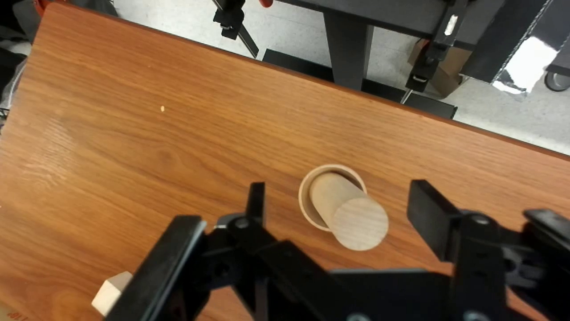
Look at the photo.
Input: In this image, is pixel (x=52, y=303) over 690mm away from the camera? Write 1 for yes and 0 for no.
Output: 0
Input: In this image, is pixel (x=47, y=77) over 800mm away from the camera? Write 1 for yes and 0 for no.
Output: 0
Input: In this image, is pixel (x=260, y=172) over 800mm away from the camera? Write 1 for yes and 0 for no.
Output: 0
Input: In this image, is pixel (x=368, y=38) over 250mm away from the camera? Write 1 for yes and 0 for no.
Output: 1
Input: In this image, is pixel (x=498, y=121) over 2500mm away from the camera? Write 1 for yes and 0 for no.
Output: 0
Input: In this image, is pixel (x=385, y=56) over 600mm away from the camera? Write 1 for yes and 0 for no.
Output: 1
